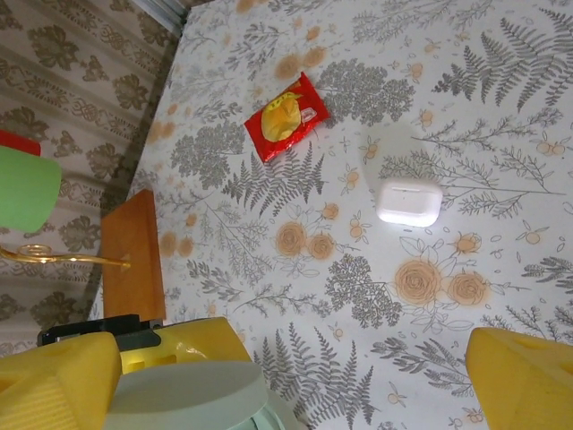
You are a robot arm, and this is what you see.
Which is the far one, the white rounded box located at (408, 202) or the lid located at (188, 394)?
The white rounded box
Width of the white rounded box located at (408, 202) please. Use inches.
2.2 inches
